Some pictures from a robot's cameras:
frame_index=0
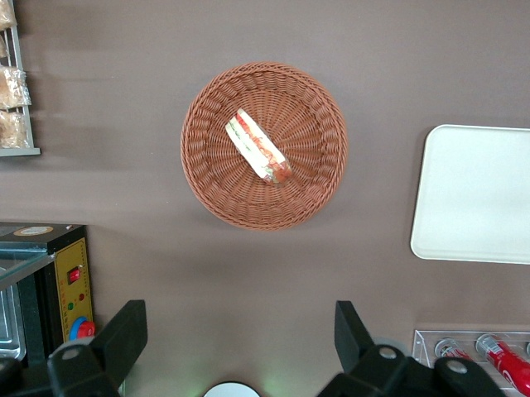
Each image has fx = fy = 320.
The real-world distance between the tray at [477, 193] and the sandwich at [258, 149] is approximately forty-four centimetres.
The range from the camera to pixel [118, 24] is fifty-eight centimetres.
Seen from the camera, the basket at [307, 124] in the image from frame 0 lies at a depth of sixty centimetres.
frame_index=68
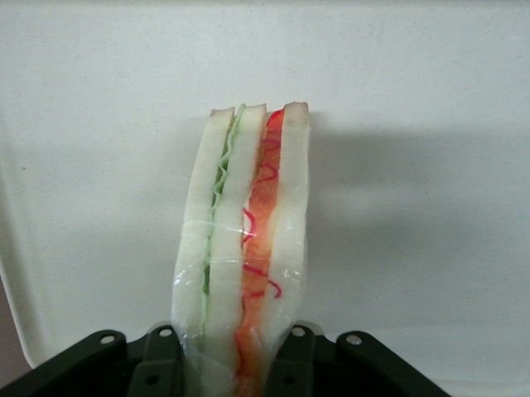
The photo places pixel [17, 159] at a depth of nineteen centimetres.
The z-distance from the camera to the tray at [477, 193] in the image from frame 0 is sixty-two centimetres.
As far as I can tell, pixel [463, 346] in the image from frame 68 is twenty-two centimetres from the camera.
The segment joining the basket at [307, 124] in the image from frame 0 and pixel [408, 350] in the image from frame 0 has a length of fifty-three centimetres.
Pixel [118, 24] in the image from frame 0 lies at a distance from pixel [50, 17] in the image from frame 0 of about twelve centimetres.
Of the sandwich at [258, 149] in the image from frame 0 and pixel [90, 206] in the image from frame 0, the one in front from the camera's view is the sandwich at [258, 149] in the image from frame 0.
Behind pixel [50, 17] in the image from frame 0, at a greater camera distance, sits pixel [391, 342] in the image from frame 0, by eleven centimetres.
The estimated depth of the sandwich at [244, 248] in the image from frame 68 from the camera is eleven centimetres.
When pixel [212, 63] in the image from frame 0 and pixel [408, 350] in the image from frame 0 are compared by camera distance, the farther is pixel [408, 350] in the image from frame 0.
